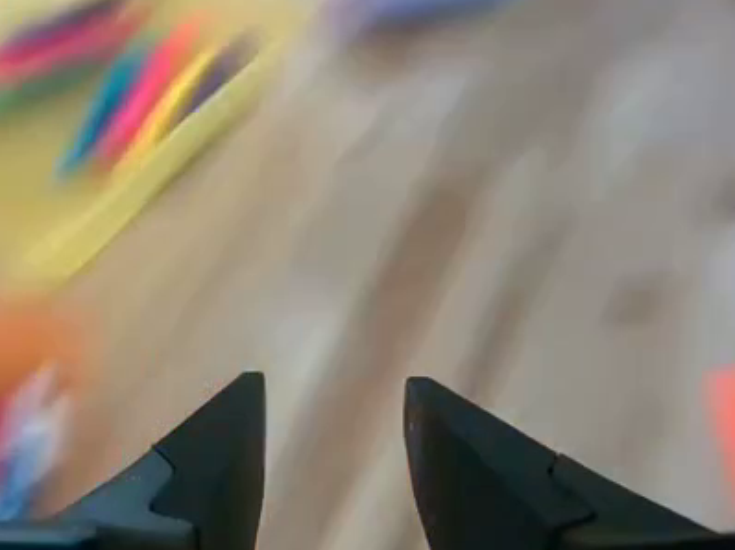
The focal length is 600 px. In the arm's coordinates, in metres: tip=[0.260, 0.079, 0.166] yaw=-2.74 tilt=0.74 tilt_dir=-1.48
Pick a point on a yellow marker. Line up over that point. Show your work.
Yellow marker: at (163, 115)
Going straight down, the gripper lands at: (215, 472)
Error right in the picture ≈ -0.035 m
Error up in the picture ≈ 0.171 m
Picture right, in the arm's axes = (cos(yaw), sin(yaw)) = (cos(-2.74), sin(-2.74)) = (-0.920, -0.391)
Picture up, in the arm's axes = (-sin(yaw), cos(yaw)) = (0.391, -0.920)
Move = error right × picture right + error up × picture up = -0.035 × (-0.920, -0.391) + 0.171 × (0.391, -0.920) = (0.099, -0.144) m
Target = tip + move = (0.260, 0.079) + (0.099, -0.144) = (0.359, -0.065) m
Distance to move = √(0.099² + (-0.144)²) = 0.175 m
Lined up before the move (within 0.02 m)? 0.175 ≥ 0.02, so no
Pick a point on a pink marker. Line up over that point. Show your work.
Pink marker: at (174, 48)
Going straight down, the gripper lands at: (215, 472)
Error right in the picture ≈ -0.032 m
Error up in the picture ≈ 0.213 m
Picture right, in the arm's axes = (cos(yaw), sin(yaw)) = (cos(-2.74), sin(-2.74)) = (-0.920, -0.391)
Picture up, in the arm's axes = (-sin(yaw), cos(yaw)) = (0.391, -0.920)
Move = error right × picture right + error up × picture up = -0.032 × (-0.920, -0.391) + 0.213 × (0.391, -0.920) = (0.113, -0.183) m
Target = tip + move = (0.260, 0.079) + (0.113, -0.183) = (0.373, -0.104) m
Distance to move = √(0.113² + (-0.183)²) = 0.215 m
Lined up before the move (within 0.02 m)? 0.215 ≥ 0.02, so no
